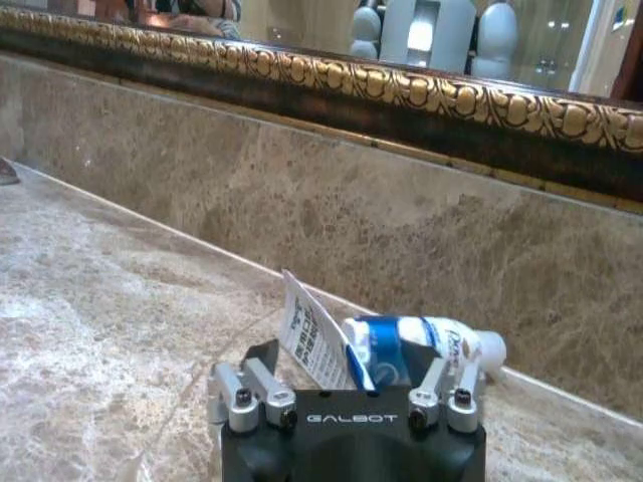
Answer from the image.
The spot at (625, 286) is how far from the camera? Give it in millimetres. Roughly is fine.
256 millimetres
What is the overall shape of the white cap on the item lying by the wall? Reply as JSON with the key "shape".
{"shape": "cylindrical"}
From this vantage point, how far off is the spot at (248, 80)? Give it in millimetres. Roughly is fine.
345 millimetres
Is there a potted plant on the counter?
No, there isn't.
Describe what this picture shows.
A black and silver robot gripper reaches towards a white and blue tube lying on a brown stone counter, below a mirror with an ornate gold and dark frame.
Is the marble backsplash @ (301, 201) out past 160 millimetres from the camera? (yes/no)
yes
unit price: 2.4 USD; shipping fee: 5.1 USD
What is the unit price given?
2.4 USD
